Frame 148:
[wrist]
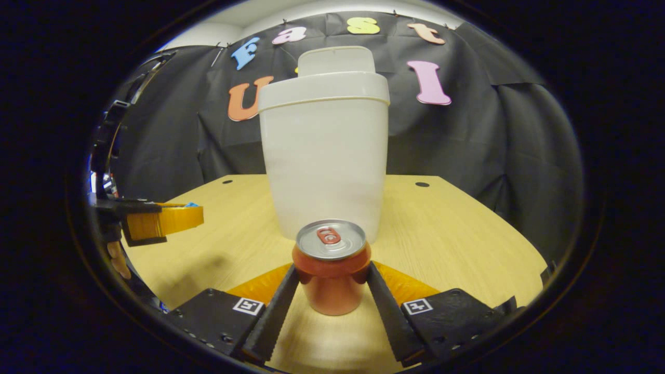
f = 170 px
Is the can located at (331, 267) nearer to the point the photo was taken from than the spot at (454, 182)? Yep
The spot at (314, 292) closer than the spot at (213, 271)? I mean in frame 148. Yep
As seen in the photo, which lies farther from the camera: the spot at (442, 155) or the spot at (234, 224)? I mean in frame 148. The spot at (442, 155)
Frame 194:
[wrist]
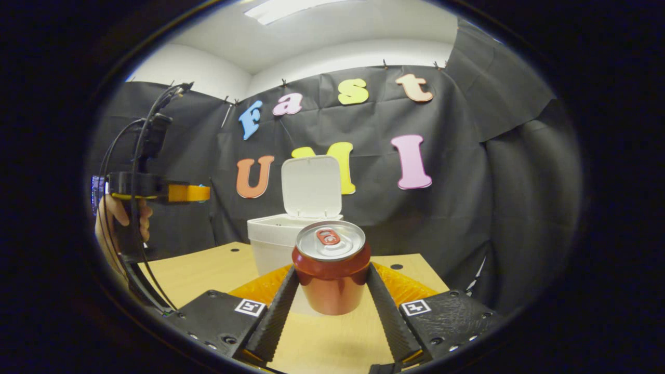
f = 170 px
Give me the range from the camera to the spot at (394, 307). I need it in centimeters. Around 6.4 cm
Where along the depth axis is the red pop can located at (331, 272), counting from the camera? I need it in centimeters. Around 10.2 cm
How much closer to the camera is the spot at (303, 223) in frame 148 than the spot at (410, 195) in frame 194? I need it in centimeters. 42.4 cm
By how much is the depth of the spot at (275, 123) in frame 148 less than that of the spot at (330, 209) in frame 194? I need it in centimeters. 25.9 cm
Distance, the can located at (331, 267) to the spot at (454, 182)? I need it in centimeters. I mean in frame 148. Around 78.9 cm
